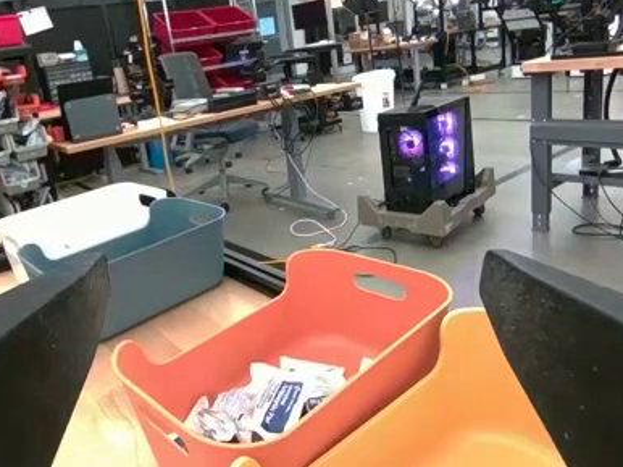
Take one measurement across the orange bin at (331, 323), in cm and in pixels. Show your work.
Physical span: about 21.5 cm
Edge pixels: (147, 438), (446, 285)
Span in the image = sqrt((446 - 147)^2 + (438 - 285)^2) = 336 px
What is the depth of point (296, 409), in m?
0.335
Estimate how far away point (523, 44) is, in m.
4.459
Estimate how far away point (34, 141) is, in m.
1.983
